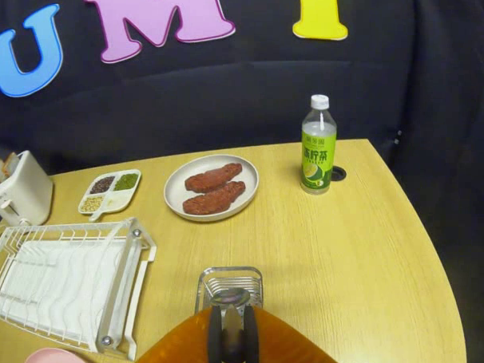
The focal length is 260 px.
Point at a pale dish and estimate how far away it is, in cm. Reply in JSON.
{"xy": [176, 191], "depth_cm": 55.9}
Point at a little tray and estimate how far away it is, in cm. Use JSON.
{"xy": [109, 192], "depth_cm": 58.6}
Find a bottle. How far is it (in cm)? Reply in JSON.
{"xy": [318, 144], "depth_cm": 42.1}
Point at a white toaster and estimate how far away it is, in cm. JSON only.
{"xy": [21, 188], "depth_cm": 47.5}
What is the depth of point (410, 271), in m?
0.34
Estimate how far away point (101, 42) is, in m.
0.48
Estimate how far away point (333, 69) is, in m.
0.59
